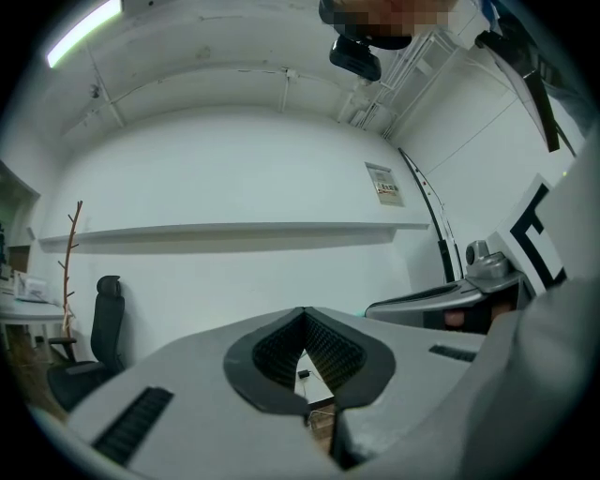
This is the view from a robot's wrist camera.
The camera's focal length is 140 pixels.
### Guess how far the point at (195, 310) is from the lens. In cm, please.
75.1 centimeters

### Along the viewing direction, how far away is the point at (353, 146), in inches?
58.6 inches

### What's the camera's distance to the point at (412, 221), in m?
1.325 meters

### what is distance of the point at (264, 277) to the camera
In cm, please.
94.6 centimeters

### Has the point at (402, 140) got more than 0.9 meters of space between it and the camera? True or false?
true

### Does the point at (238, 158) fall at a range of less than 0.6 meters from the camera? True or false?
false

